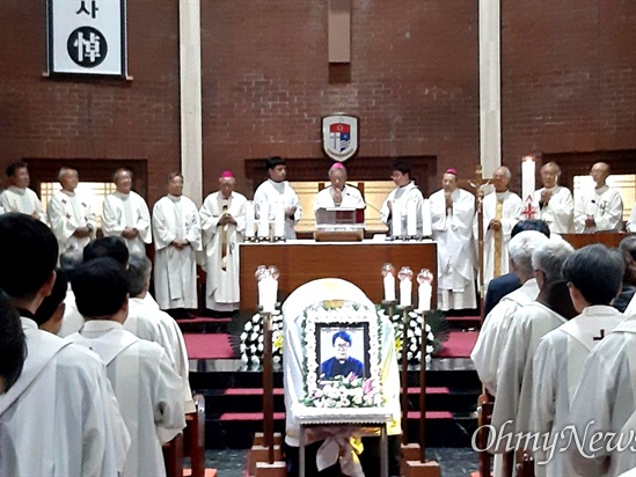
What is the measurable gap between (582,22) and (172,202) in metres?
6.15

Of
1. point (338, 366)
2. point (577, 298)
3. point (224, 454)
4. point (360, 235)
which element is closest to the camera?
point (577, 298)

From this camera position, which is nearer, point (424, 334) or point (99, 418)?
point (99, 418)

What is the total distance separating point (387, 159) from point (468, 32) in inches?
86.2

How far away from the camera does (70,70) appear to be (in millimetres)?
13463

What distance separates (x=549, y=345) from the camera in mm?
3952

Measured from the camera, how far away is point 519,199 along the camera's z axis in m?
12.6

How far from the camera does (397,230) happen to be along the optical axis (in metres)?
10.7

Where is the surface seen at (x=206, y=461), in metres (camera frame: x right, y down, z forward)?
(-0.88, 1.77, 7.80)

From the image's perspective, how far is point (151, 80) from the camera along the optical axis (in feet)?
46.2

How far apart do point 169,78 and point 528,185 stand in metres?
7.18

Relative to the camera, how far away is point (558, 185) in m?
13.2

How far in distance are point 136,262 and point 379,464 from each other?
2.36m

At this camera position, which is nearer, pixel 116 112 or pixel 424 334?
pixel 424 334

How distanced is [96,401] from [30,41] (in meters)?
11.5

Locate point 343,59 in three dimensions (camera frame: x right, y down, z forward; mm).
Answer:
(373, -2623, 14351)

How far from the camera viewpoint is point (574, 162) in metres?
13.9

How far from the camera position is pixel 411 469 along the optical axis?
6717 millimetres

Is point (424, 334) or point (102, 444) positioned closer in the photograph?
point (102, 444)

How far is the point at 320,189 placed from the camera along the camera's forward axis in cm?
1460

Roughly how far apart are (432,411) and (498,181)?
4558mm

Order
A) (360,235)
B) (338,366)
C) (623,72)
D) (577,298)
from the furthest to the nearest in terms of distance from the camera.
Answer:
(623,72), (360,235), (338,366), (577,298)

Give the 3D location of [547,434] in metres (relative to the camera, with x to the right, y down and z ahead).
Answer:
(0.93, 0.80, 3.99)
